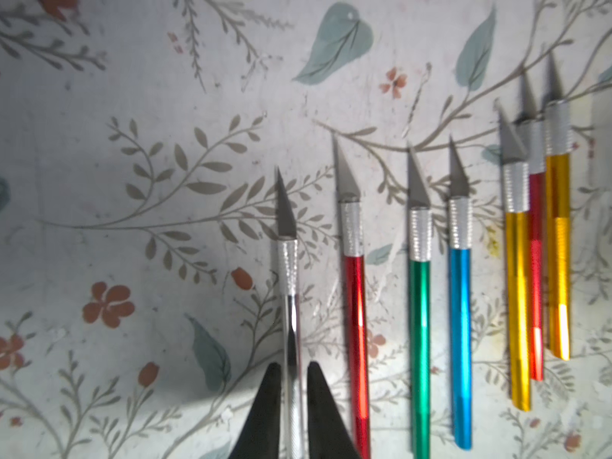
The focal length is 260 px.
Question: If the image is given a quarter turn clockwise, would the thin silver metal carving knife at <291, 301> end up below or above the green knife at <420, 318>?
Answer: Above

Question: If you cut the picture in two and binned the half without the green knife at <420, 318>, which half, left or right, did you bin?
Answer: Left

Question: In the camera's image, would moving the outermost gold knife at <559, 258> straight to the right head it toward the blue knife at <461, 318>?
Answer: No

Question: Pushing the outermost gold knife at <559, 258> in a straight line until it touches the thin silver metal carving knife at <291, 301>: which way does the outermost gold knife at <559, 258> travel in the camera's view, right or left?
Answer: Left

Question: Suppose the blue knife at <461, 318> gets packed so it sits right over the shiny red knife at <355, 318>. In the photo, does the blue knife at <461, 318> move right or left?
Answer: Left

